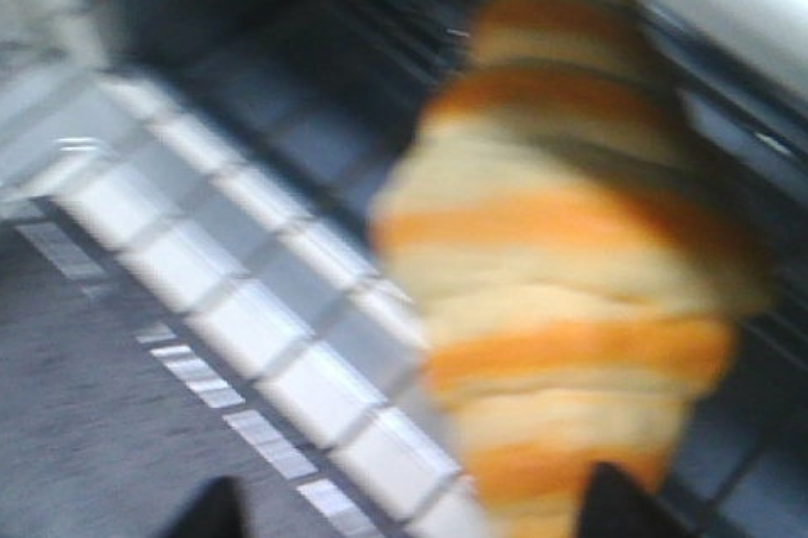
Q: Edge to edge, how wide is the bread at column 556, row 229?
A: 6.8 cm
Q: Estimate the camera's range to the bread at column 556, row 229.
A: 16.5 cm
